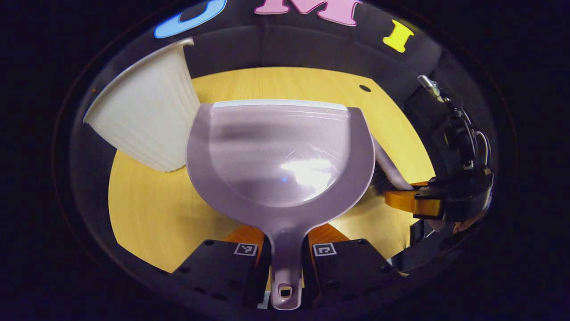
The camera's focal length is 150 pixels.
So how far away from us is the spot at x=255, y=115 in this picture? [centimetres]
From the viewpoint of this photo, the spot at x=255, y=115 is 15.3 cm away.
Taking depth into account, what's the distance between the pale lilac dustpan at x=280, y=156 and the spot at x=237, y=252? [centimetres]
Between the pale lilac dustpan at x=280, y=156 and the spot at x=237, y=252, the distance is 11.7 cm.
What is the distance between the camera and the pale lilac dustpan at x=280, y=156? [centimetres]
Seen from the camera, the pale lilac dustpan at x=280, y=156 lies at a depth of 15.8 cm.
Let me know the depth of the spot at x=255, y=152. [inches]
The distance from the camera to the spot at x=255, y=152 is 6.2 in.
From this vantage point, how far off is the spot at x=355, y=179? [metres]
The spot at x=355, y=179 appears at a camera distance of 0.138 m.
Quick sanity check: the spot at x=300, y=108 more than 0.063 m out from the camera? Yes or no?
yes
